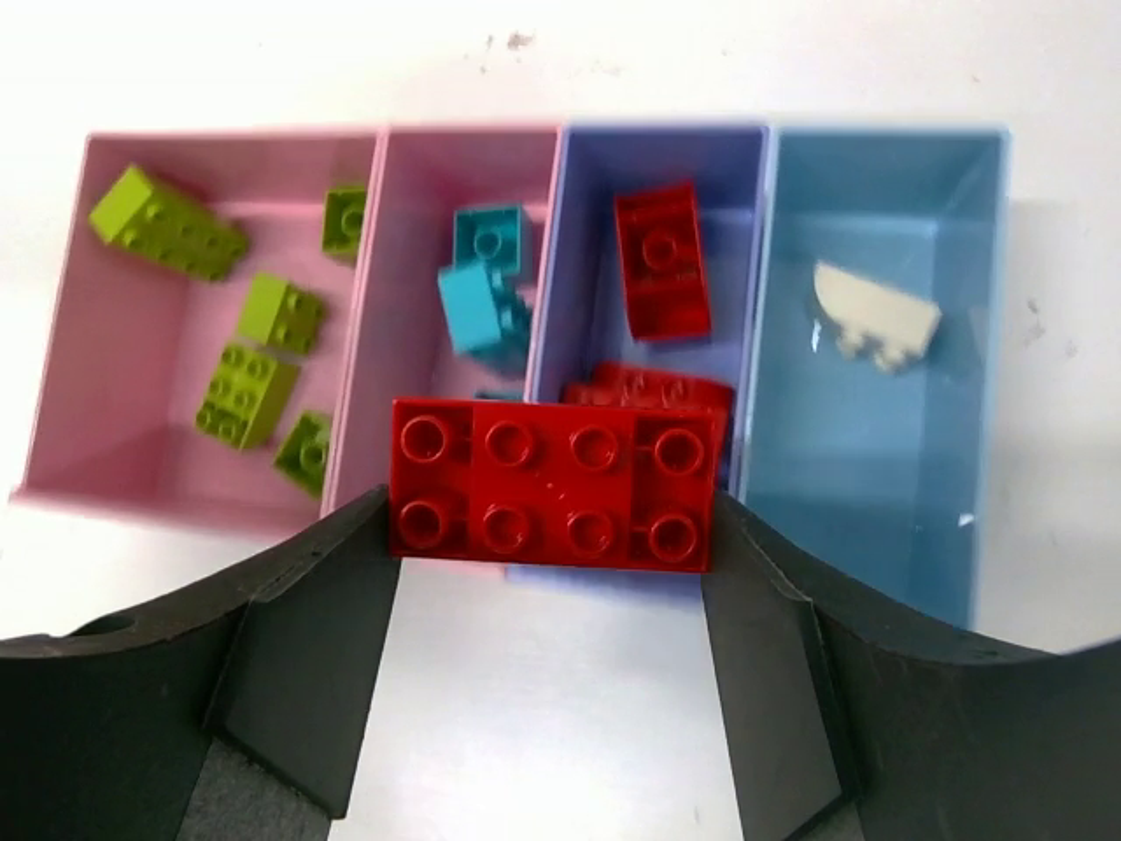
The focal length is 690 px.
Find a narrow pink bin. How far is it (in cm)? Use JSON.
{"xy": [410, 228], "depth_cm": 29.3}
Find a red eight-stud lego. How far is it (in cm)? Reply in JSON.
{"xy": [552, 482], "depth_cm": 13.1}
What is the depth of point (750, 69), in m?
0.316
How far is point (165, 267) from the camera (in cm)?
34.9
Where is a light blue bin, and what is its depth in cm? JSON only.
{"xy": [876, 456], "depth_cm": 28.0}
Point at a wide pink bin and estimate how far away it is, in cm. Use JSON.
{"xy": [139, 403], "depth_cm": 34.2}
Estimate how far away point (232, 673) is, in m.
0.076
